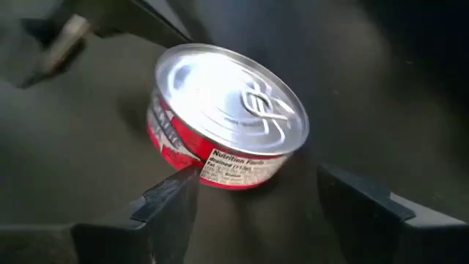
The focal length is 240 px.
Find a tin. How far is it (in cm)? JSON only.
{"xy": [228, 116], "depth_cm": 12.0}
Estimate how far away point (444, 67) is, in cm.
16.6
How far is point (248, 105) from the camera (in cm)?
12.7
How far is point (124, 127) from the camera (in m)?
0.195
